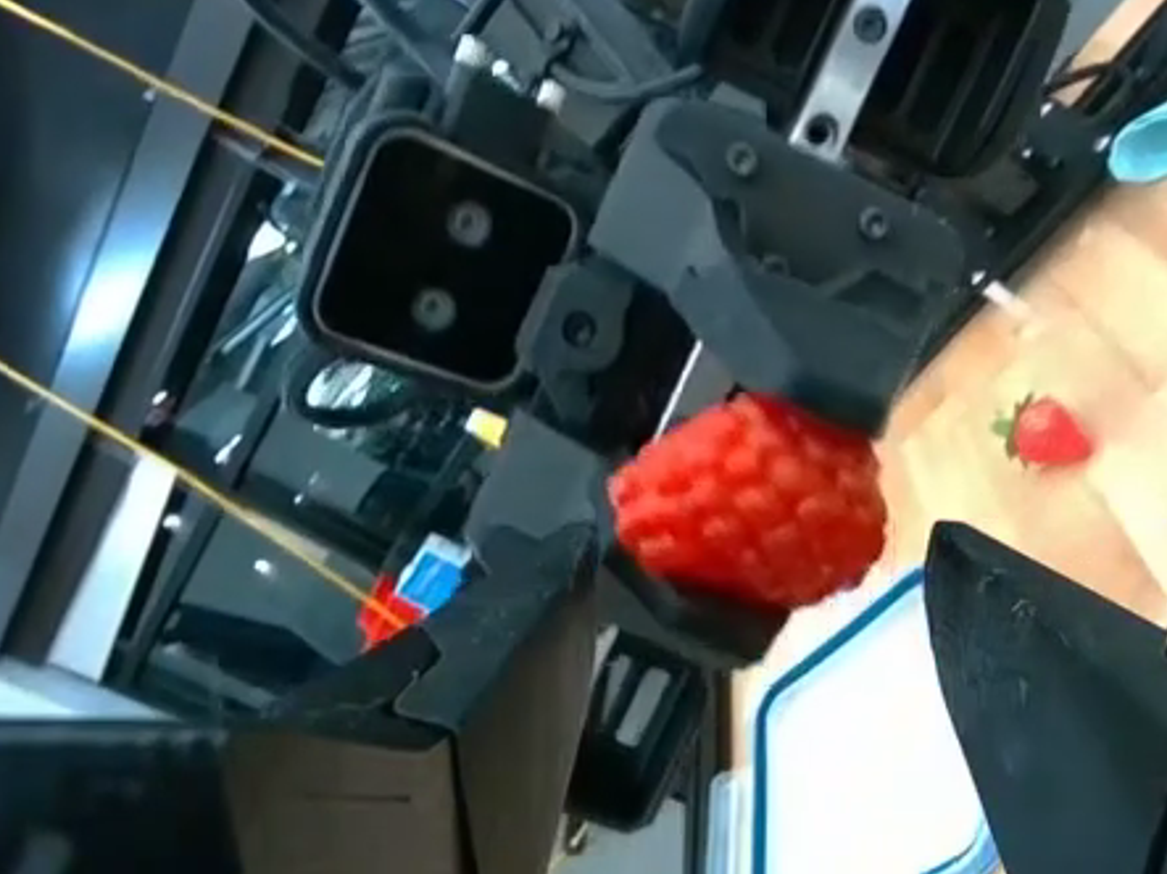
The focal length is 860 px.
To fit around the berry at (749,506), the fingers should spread 2.7 centimeters.
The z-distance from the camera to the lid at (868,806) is 40.6 centimeters.
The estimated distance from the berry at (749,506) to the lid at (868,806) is 37.8 centimeters.
